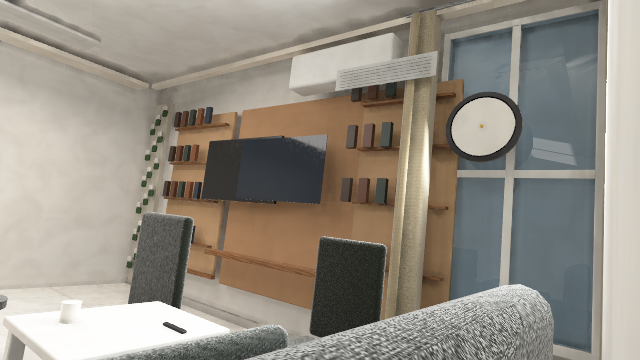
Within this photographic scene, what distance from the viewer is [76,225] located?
527.2 cm

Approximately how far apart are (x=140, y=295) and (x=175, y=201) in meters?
2.951

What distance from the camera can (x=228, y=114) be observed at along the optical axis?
15.999 feet

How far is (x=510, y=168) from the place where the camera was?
2.765 m

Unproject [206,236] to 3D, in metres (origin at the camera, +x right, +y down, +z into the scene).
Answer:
(-1.439, 0.716, 4.735)

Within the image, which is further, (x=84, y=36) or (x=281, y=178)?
(x=84, y=36)

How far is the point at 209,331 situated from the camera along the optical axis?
1.716 m

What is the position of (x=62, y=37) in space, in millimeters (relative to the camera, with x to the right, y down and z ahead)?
(-3086, -1708, 4477)

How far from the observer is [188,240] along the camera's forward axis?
232.8 centimetres

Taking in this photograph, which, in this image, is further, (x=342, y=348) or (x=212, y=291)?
(x=212, y=291)

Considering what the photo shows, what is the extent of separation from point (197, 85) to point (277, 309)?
3522 mm

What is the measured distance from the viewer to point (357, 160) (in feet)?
11.703

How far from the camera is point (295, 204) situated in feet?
12.926

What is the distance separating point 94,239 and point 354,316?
15.746 ft

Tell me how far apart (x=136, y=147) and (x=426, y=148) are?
4.814 m

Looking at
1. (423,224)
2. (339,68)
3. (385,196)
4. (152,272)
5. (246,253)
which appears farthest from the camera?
(246,253)

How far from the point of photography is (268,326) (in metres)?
1.763

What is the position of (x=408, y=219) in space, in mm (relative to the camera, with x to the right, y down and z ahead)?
(685, 306, 2891)

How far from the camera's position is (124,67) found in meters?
5.456

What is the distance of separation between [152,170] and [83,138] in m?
1.012

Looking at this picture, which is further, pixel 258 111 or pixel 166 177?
pixel 166 177

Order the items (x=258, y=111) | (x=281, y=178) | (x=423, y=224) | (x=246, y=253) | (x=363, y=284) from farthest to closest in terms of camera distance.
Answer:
(x=258, y=111)
(x=246, y=253)
(x=281, y=178)
(x=423, y=224)
(x=363, y=284)

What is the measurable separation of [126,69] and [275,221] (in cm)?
348.4
